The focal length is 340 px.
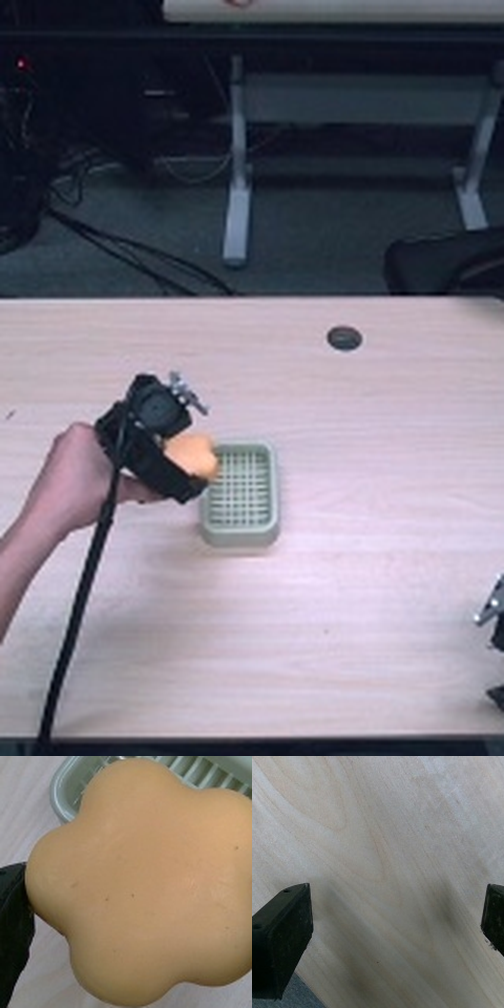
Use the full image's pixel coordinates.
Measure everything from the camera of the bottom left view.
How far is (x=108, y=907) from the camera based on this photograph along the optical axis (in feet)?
0.258

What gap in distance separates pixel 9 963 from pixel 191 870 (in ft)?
0.161

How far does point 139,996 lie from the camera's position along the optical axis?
7.7cm

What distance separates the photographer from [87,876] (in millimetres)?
81

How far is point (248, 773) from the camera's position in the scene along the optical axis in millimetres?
182

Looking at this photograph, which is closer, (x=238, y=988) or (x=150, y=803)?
(x=150, y=803)

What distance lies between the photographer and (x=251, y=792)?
18.9 cm

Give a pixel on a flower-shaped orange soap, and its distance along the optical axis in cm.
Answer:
[150, 876], 8.1 cm

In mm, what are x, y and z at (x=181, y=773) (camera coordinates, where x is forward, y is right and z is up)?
(197, 32, 62)

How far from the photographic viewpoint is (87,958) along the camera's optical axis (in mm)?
77

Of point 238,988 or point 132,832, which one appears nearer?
point 132,832

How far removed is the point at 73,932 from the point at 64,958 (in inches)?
4.97

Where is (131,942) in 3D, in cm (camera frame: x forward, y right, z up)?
(7.7, 0.1, -1.4)

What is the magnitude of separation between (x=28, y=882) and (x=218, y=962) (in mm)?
50

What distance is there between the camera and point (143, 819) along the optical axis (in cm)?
8.4

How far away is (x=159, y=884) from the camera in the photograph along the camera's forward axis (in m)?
0.080
